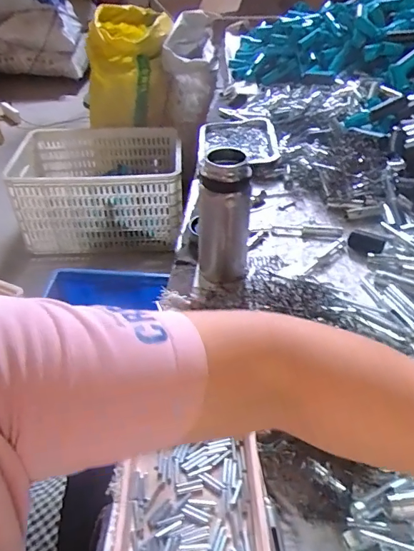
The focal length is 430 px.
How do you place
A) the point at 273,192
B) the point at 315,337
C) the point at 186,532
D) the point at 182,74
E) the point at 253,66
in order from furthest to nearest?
1. the point at 182,74
2. the point at 253,66
3. the point at 273,192
4. the point at 186,532
5. the point at 315,337

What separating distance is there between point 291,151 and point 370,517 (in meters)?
0.801

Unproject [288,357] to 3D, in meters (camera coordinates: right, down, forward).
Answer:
(0.057, 0.058, 0.303)

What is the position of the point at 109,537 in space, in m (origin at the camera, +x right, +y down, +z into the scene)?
(-0.095, 0.256, 0.424)

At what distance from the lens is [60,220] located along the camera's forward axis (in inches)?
64.94

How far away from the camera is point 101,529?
44.3cm

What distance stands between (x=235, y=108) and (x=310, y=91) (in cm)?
22.5

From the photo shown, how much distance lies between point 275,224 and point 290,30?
88.7 centimetres

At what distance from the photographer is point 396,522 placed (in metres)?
0.409

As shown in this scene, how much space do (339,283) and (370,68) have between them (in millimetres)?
798

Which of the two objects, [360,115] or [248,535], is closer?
[248,535]

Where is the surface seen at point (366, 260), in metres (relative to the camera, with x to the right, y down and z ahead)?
(0.283, -0.027, 0.764)

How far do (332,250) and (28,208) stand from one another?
1233 mm

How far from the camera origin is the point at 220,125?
115.7 centimetres

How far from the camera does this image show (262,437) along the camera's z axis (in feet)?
1.596

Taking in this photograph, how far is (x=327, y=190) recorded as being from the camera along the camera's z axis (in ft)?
2.933

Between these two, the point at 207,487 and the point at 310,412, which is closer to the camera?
the point at 310,412

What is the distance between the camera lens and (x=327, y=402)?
30.8 centimetres

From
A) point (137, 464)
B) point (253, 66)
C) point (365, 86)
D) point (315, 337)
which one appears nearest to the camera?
point (315, 337)

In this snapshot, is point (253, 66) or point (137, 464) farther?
point (253, 66)

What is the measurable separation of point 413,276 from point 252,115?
2.375ft

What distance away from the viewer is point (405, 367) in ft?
0.984

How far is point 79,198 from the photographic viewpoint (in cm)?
155.9
